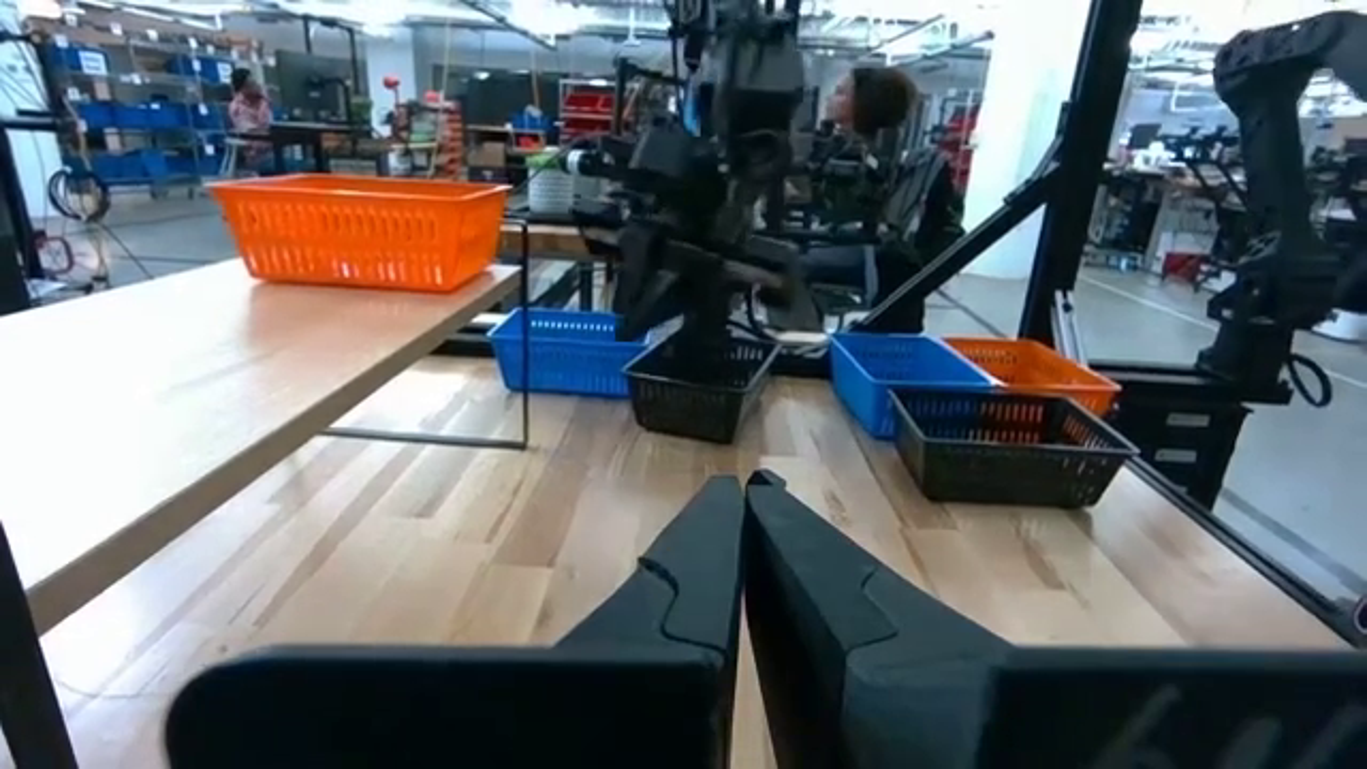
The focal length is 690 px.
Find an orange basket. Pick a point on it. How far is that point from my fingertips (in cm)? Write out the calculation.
Where the fingertips would meet: pixel (752, 511), depth ≈ 11.0 cm
Orange basket: pixel (1083, 385), depth ≈ 60.2 cm
Forward = object depth - fingertip depth = 60.2 - 11.0 = 49.2 cm
Right of the fingertips ≈ 33.6 cm
Down from the fingertips ≈ -2.3 cm
Total distance = √(forward² + right² + down²) = √(49.2² + 33.6² + (-2.3)²) = 59.6 cm
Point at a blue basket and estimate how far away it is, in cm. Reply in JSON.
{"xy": [908, 351], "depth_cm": 70.8}
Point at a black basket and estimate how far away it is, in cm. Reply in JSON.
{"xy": [994, 447], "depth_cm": 47.7}
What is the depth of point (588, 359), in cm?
65.7
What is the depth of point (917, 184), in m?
2.63
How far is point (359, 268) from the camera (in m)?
0.42
